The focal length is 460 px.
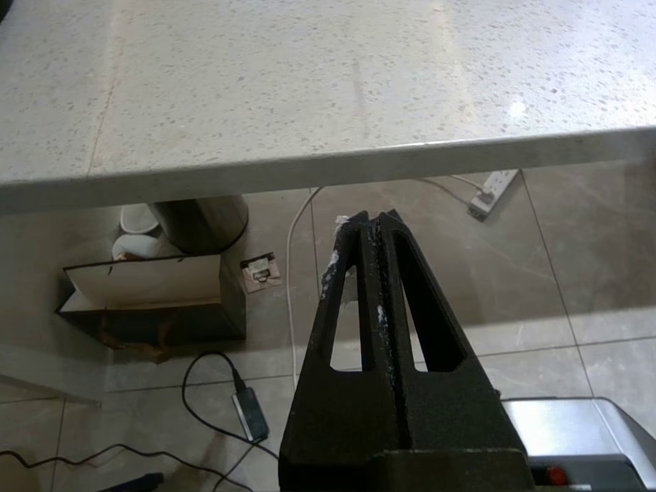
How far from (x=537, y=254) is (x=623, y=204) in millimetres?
303

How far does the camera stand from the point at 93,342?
1.012 m

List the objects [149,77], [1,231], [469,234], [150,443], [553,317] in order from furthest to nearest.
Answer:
[469,234] → [553,317] → [150,443] → [1,231] → [149,77]

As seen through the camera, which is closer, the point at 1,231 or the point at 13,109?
the point at 13,109

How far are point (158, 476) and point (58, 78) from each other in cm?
88.9

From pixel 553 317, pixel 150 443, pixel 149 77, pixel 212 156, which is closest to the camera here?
pixel 212 156

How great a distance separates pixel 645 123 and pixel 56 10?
454 mm

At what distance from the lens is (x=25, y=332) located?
0.814 metres

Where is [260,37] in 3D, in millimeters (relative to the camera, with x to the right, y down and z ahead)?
(-52, -160, 352)

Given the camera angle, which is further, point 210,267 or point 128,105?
point 210,267

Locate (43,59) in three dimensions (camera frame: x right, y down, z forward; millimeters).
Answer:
(-215, -140, 342)

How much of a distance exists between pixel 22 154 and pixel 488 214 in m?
1.133

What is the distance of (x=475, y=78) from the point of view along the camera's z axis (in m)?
0.334

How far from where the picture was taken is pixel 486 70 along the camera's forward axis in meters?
0.337

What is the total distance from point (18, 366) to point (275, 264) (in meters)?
0.591

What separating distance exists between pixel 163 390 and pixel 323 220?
1.902ft

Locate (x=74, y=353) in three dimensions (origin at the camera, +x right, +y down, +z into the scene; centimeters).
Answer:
(-53.1, 22.5, 94.7)

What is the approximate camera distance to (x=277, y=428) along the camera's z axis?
101.6 centimetres

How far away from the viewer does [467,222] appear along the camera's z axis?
1.233 meters

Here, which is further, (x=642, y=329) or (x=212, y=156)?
(x=642, y=329)

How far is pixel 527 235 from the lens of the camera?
1208 millimetres

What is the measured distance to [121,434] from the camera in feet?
3.346

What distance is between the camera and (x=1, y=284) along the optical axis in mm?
765
